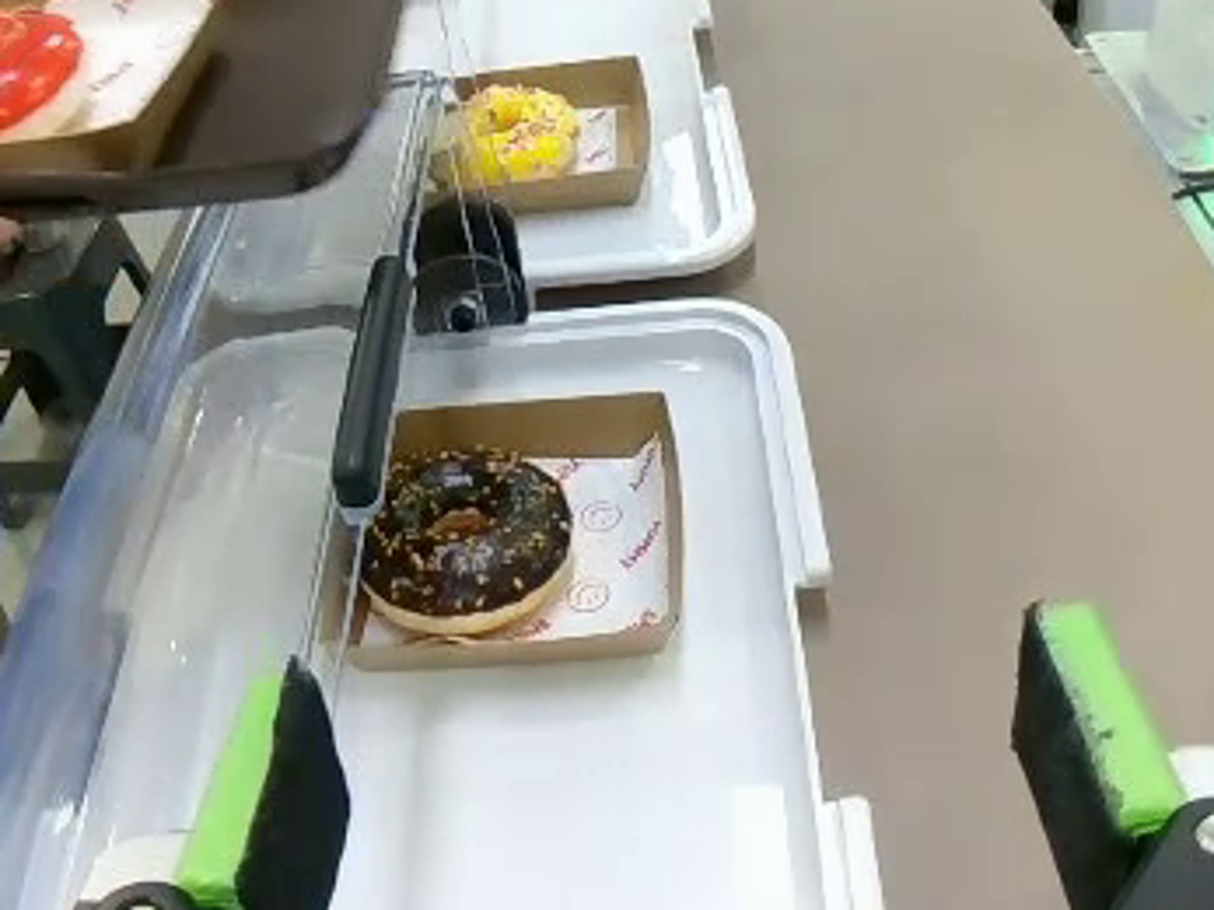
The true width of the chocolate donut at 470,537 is 8.3 cm.
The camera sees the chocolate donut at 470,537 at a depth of 51.6 cm.
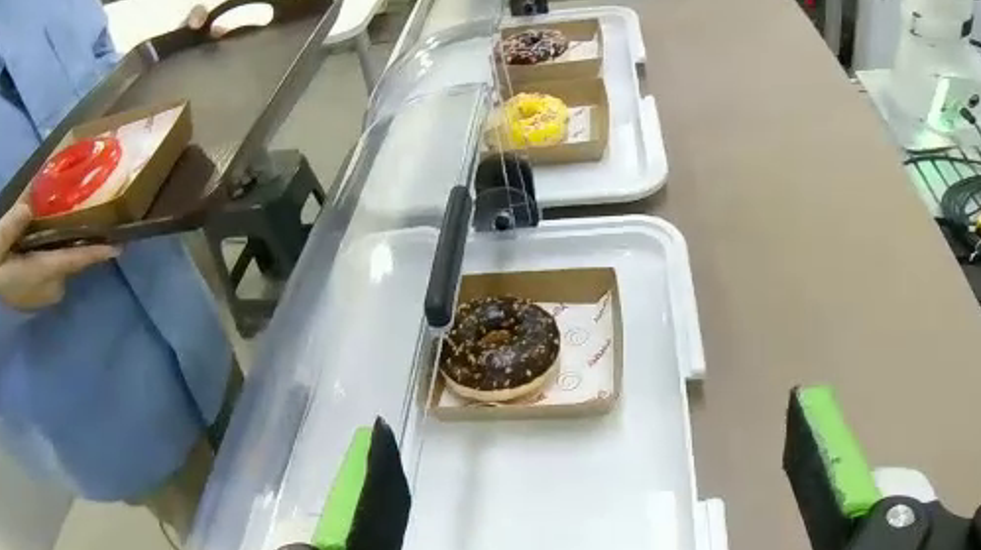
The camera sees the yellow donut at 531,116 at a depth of 76.3 cm.
